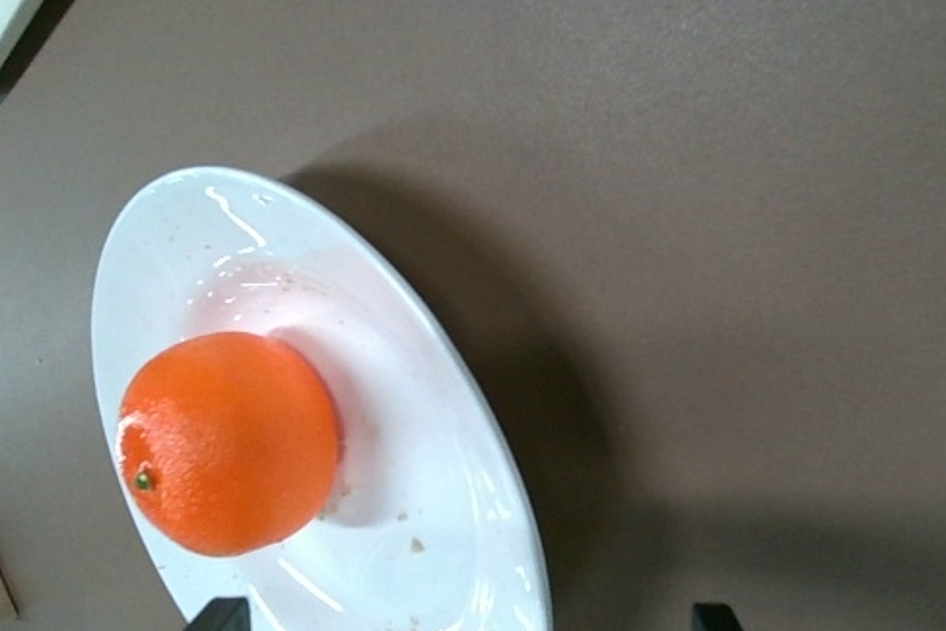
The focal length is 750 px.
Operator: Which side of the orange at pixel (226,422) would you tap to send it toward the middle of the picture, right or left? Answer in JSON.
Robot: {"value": "left"}
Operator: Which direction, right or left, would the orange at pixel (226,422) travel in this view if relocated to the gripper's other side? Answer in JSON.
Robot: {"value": "right"}
